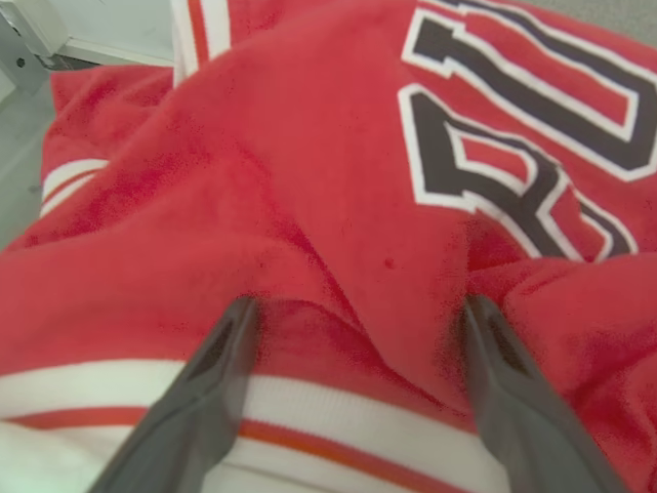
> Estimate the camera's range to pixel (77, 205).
Approximately 13.2 centimeters.
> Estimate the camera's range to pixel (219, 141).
Approximately 13.2 centimeters.
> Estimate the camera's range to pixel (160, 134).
Approximately 13.4 centimeters.
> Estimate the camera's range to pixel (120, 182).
Approximately 13.4 centimeters.
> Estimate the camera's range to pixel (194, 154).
Approximately 13.3 centimeters.
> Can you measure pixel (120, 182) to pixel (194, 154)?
2.1 centimeters
